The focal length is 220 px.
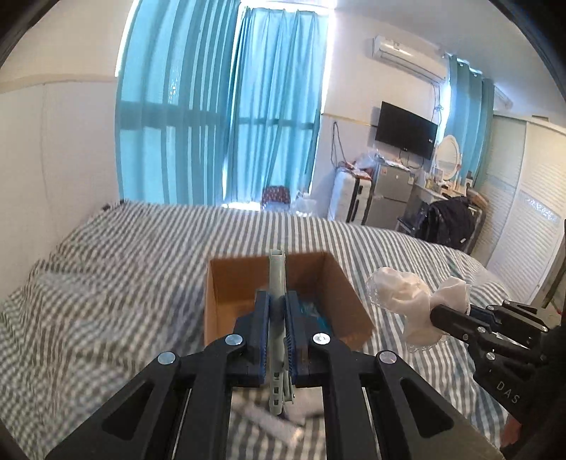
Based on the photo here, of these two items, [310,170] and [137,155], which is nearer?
[137,155]

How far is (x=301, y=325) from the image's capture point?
0.293 ft

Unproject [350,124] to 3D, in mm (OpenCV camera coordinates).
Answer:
(757, -1165, 1852)

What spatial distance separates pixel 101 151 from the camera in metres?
0.510

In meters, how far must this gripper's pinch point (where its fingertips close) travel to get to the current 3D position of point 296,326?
0.043

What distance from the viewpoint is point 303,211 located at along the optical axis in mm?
1683

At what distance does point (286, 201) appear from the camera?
2226 millimetres

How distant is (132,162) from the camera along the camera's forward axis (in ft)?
2.578

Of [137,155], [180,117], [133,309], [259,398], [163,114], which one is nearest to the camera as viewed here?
[259,398]

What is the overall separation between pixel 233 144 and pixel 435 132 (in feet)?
7.241

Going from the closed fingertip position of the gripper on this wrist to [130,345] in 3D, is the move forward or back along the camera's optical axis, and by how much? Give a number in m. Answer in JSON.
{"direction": "forward", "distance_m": 0.132}

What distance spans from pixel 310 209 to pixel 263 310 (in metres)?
1.671

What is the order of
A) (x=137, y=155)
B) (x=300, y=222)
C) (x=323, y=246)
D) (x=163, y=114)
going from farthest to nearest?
1. (x=163, y=114)
2. (x=137, y=155)
3. (x=300, y=222)
4. (x=323, y=246)

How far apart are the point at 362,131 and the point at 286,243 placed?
1.916 metres

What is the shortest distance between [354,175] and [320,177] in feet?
1.622

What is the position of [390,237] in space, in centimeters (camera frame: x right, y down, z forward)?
(35.7, -1.3, 60.9)

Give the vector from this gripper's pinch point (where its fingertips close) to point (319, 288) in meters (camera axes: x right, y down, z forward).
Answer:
(0.087, 0.058, 0.284)

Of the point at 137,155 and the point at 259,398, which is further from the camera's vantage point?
the point at 137,155

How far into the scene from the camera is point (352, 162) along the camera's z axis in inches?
79.52

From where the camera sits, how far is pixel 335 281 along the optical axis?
0.358 m

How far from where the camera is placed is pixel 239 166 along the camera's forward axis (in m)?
2.208

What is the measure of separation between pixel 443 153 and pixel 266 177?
2038mm

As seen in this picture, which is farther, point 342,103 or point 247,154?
point 247,154

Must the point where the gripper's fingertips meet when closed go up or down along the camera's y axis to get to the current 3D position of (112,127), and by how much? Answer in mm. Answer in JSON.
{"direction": "up", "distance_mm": 436}

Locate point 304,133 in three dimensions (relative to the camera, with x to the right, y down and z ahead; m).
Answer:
(0.302, -1.121, 2.045)

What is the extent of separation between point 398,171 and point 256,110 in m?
1.502

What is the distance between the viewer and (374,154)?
6.128 feet
